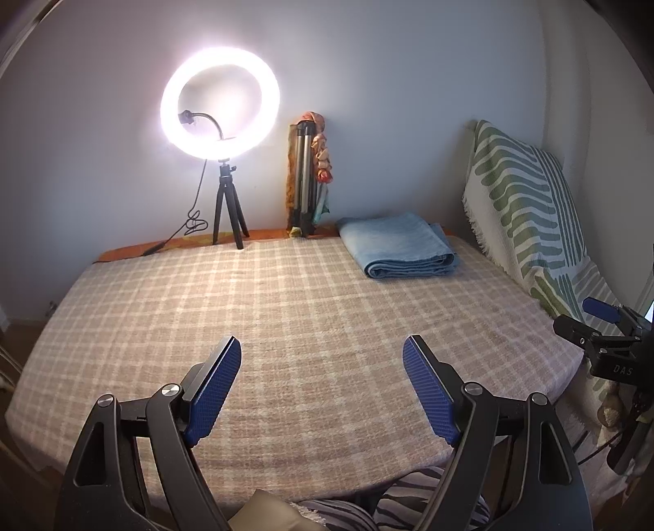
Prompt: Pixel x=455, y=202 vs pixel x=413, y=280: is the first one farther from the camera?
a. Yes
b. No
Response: a.

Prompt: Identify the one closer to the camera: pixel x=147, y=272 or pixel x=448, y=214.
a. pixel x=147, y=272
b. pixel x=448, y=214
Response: a.

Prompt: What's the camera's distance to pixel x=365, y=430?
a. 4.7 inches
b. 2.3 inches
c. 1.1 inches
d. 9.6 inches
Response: d.

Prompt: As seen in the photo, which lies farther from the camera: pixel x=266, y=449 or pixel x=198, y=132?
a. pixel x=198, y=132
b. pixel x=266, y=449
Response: a.

